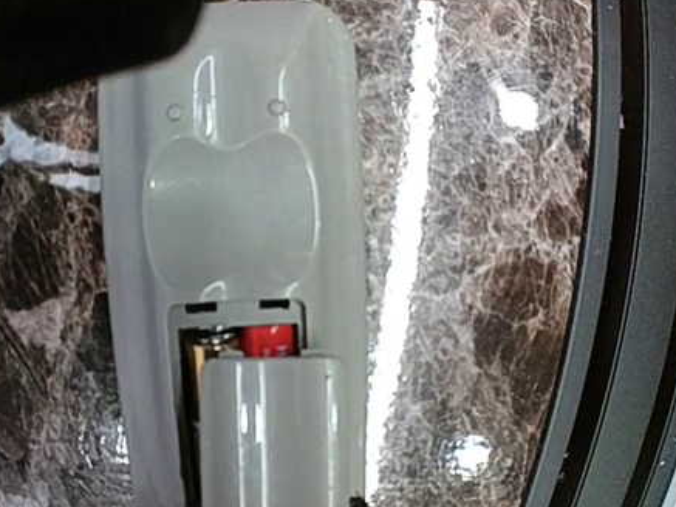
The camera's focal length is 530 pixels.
Is pixel x=324, y=2 farther from the camera than pixel x=153, y=207, or is it the other way around?
[1] pixel x=153, y=207
[2] pixel x=324, y=2
2
How far does pixel x=273, y=221 sit from pixel x=155, y=227?
0.8 inches
Is pixel x=409, y=90 less than 6 inches out from the lens?
[1] No
[2] Yes
2
Determine whether pixel x=536, y=170 is positioned at a distance of less than 9 inches from the camera.
[1] No
[2] Yes
2
